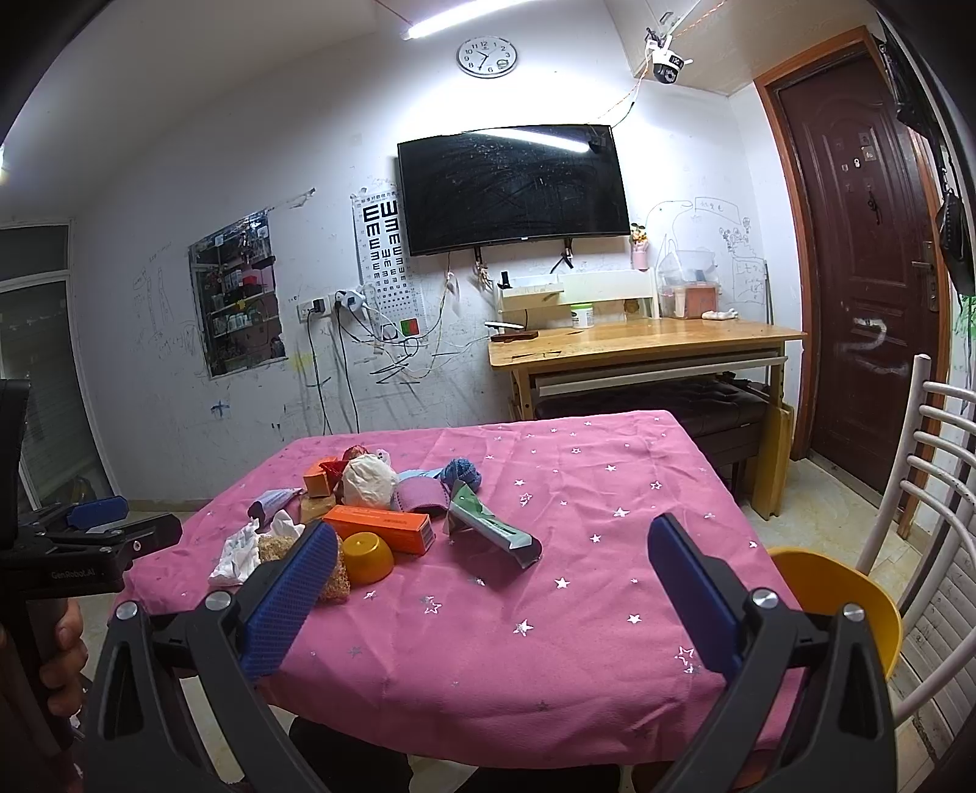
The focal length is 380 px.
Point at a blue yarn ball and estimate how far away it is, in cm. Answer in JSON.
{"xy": [462, 469], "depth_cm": 34.3}
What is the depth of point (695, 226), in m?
1.486
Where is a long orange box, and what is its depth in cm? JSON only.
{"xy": [408, 532], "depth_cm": 26.2}
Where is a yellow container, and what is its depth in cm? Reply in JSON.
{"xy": [367, 554], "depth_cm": 24.0}
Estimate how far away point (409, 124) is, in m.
1.316
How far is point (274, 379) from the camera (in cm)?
167.2
